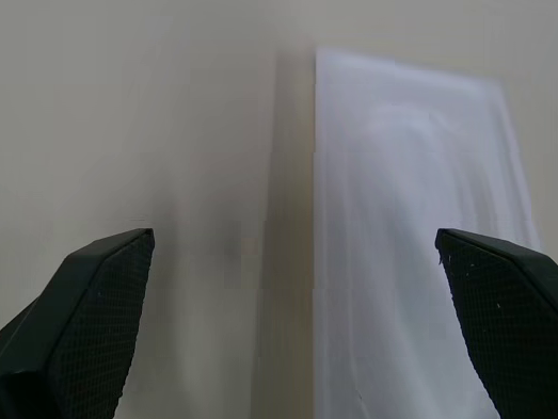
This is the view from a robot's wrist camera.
[request] Which is farther away in this picture, pixel x=83, y=339 or pixel x=285, y=145?
[reply] Pixel x=285, y=145.
[request] Can you tell how far pixel x=405, y=176 is from the camera? (Unit: cm) No need to be exact.
[reply] 17 cm.
[request] For pixel x=234, y=221 and pixel x=536, y=347, which is farther from the camera?
[reply] Pixel x=234, y=221.
[request] Would you say pixel x=373, y=181 sits under 20 cm away from the camera?
[reply] Yep.
[request] Kindly provide the distance between pixel x=83, y=339 and pixel x=234, y=221. (Unit: cm) No need to be exact.
[reply] 9 cm.
[request] How much is the distance from pixel x=285, y=145 to pixel x=536, y=347? (Unit: cm) No need to be exact.
[reply] 12 cm.
[request] What is the depth value of pixel x=264, y=289? (Unit: cm) No need to be exact.
[reply] 14 cm.
[request] How far is pixel x=405, y=176 away from pixel x=264, y=289? (Unit: cm) No need to be exact.
[reply] 8 cm.
